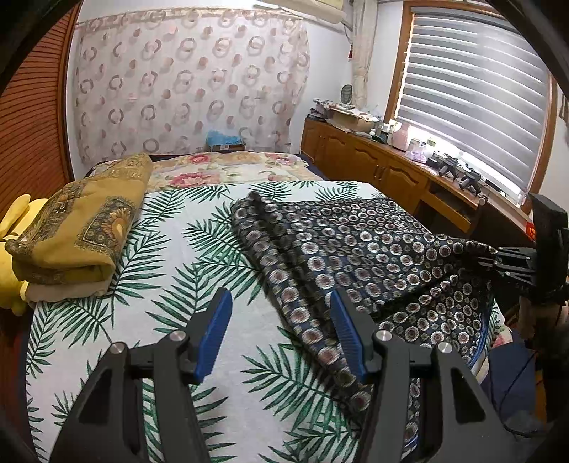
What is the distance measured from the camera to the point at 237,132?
186.0cm

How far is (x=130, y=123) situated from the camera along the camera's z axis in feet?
4.42

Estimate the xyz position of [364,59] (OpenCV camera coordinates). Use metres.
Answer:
(0.803, -1.722, 1.498)

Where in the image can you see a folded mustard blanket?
(82, 228)

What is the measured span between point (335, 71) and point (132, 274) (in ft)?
8.36

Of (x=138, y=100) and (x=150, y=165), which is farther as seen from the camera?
(x=138, y=100)

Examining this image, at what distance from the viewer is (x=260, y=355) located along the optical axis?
0.17 meters

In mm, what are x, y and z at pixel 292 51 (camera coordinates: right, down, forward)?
(95, -1751, 1517)

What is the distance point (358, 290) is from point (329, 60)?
2.45m

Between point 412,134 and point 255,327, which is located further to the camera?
point 412,134

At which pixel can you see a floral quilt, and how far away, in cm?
(221,171), 113.5 cm

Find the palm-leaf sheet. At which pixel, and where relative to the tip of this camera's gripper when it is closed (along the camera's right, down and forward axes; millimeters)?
[171, 249], offset (-138, -18, 118)

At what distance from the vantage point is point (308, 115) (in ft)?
6.67

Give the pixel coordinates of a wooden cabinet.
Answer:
(373,164)

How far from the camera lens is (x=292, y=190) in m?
0.42

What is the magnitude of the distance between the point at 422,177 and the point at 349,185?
978 millimetres

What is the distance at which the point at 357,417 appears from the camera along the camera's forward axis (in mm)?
122

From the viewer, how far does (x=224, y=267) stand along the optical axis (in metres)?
0.24

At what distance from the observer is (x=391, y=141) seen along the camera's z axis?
152.7cm

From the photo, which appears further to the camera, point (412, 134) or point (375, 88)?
point (375, 88)

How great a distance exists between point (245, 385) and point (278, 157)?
57.31 inches
